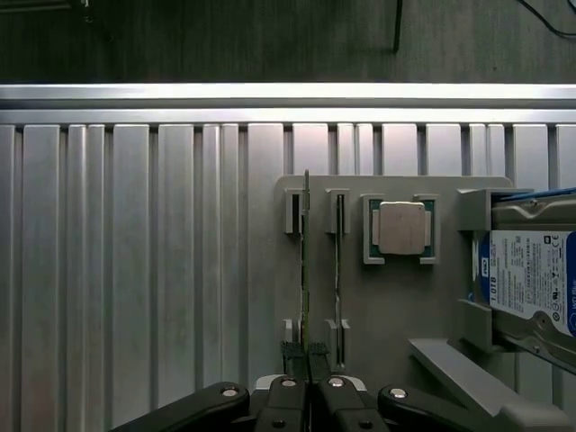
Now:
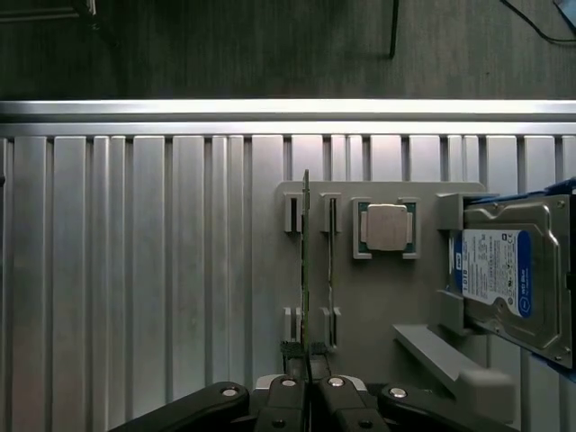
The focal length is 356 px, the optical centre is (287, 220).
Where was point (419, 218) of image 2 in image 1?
[439, 217]
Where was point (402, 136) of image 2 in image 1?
[418, 125]
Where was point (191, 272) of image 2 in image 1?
[179, 278]
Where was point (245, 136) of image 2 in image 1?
[240, 125]
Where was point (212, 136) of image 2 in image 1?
[203, 125]
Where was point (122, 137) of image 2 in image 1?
[101, 125]
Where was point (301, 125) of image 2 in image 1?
[303, 112]
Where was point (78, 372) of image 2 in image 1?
[50, 392]
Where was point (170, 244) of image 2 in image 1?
[155, 246]
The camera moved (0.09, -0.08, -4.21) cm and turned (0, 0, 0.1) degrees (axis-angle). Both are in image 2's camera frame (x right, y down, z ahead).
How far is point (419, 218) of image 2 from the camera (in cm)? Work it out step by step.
Match in image 1: (439, 217)
Lens distortion: small
Without the rotation = (439, 217) rotated by (0, 0, -0.1) degrees = (439, 217)
Shift in x = 439 - 419 = 20 px
Pixels from centre = 439 - 287 = 152 px
Depth = (focal length * move right - pixels from centre * move ahead) / shift = (356 * 0.09 - 152 * (-4.21)) / 20 = (32.04 - (-639.92)) / 20 = 671.96 / 20 = 33.6 cm
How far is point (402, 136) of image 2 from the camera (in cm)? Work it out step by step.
Match in image 1: (418, 125)
Lens distortion: small
Without the rotation = (418, 125) rotated by (0, 0, -0.1) degrees = (418, 125)
Shift in x = 418 - 402 = 16 px
Pixels from centre = 418 - 287 = 131 px
Depth = (focal length * move right - pixels from centre * move ahead) / shift = (356 * 0.09 - 131 * (-4.21)) / 16 = (32.04 - (-551.51)) / 16 = 583.55 / 16 = 36.5 cm
